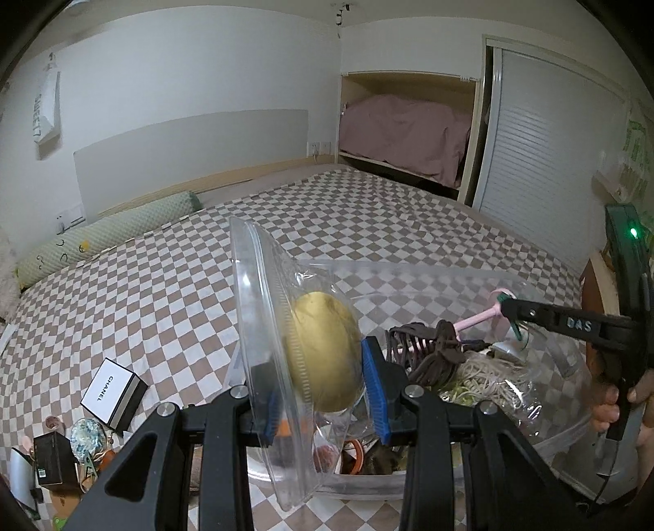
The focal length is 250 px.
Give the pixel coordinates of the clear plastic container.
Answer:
(564, 433)

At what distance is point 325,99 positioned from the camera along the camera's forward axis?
45.60 inches

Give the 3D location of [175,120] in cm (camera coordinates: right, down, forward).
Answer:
(-61.3, -66.1, 74.6)

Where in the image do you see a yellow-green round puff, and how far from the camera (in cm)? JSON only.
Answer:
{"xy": [323, 351], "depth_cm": 9.8}

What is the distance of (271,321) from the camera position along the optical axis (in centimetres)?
8.2

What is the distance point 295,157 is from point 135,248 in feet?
3.10

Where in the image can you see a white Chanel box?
(113,388)

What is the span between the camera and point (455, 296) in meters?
0.33

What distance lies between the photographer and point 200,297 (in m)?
0.53

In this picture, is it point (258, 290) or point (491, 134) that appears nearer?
point (258, 290)

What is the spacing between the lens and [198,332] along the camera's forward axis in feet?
1.49

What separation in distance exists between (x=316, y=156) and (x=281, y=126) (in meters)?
0.30

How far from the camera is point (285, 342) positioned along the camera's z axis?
8.5 centimetres

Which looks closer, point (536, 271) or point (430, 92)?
point (536, 271)

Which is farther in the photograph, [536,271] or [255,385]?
[536,271]

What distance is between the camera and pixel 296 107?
1.08m

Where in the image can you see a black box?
(53, 458)

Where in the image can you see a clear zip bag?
(266, 311)

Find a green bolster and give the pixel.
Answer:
[106, 237]

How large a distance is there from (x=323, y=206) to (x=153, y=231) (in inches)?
26.36

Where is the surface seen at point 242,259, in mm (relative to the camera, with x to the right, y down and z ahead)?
(-30, -8, 90)

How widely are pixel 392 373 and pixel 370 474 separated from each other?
7.53 inches

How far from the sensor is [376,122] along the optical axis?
3.708ft
